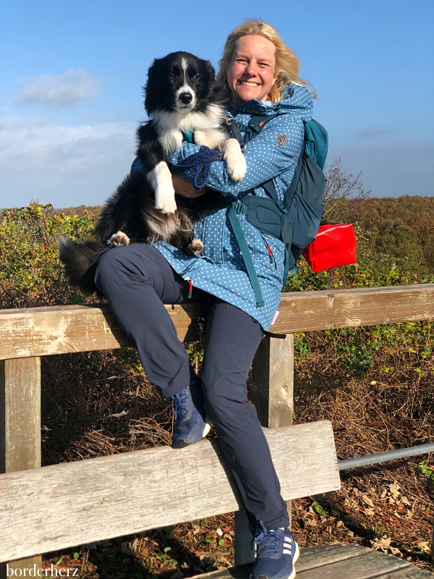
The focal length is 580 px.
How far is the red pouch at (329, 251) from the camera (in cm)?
244.5
